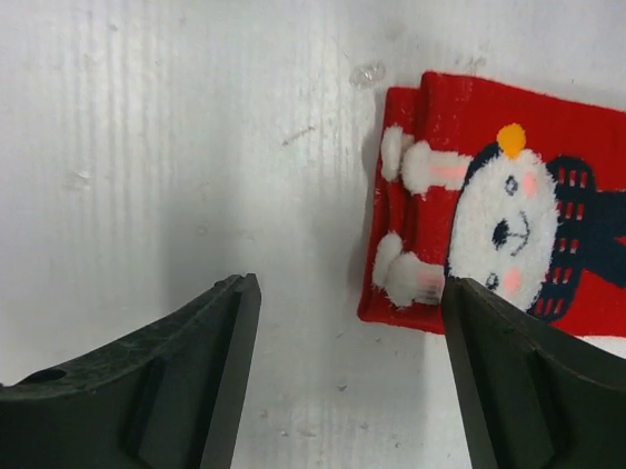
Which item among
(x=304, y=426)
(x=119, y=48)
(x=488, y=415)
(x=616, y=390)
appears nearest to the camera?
(x=616, y=390)

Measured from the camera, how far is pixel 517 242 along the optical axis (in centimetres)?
15.7

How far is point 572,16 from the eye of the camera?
158 mm

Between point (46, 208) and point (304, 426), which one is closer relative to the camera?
point (46, 208)

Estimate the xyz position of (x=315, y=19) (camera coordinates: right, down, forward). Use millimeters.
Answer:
(1, -66, 148)

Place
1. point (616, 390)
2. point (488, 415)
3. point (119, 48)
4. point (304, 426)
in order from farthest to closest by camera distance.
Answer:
point (304, 426) → point (119, 48) → point (488, 415) → point (616, 390)

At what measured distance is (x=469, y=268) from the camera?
155mm

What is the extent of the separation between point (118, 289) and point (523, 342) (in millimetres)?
118

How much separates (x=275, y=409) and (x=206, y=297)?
6.2 centimetres

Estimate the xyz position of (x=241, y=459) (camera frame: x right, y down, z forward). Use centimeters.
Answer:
(-2.4, 7.7, 16.7)

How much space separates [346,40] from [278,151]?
41 millimetres

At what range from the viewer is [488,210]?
0.503ft

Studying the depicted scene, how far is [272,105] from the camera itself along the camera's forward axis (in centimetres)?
15.0

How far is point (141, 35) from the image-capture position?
0.142m

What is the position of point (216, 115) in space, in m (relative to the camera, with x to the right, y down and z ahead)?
(-0.029, -0.036, 0.148)

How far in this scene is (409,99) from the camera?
144mm

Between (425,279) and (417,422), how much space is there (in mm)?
63

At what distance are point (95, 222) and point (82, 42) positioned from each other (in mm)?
51

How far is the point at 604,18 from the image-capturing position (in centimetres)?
16.0

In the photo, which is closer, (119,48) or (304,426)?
(119,48)

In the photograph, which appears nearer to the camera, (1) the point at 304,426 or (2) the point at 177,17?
(2) the point at 177,17

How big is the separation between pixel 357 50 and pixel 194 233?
0.252 ft

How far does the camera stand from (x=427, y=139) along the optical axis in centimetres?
14.1
